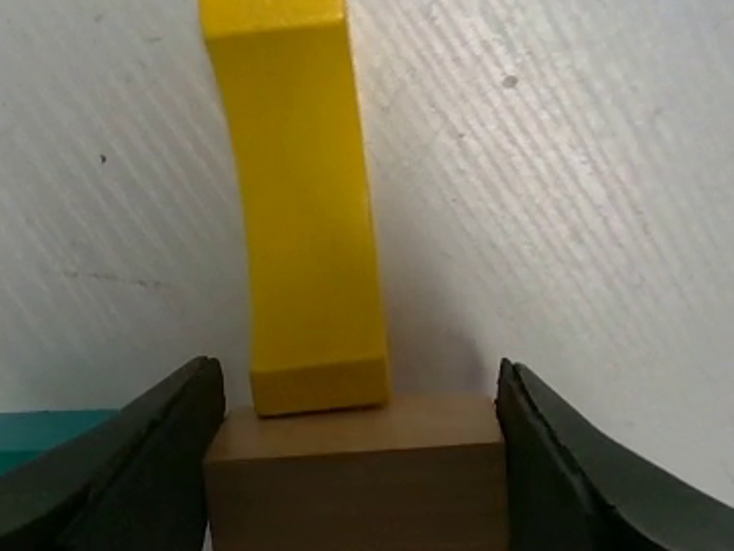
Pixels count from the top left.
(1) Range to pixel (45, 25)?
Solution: 16.0 centimetres
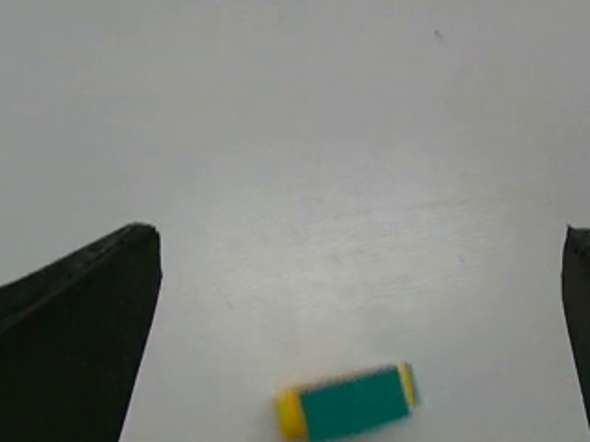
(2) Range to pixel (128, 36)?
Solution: 53.4 centimetres
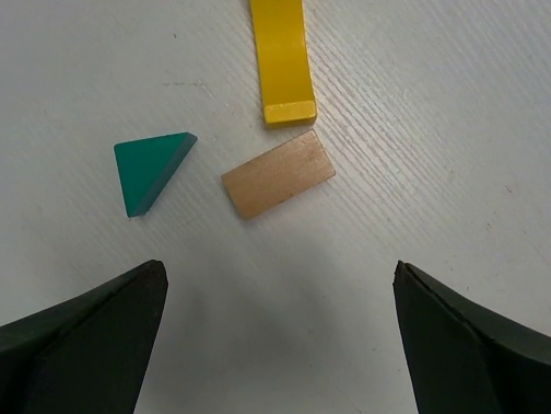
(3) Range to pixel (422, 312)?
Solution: 11.5 centimetres
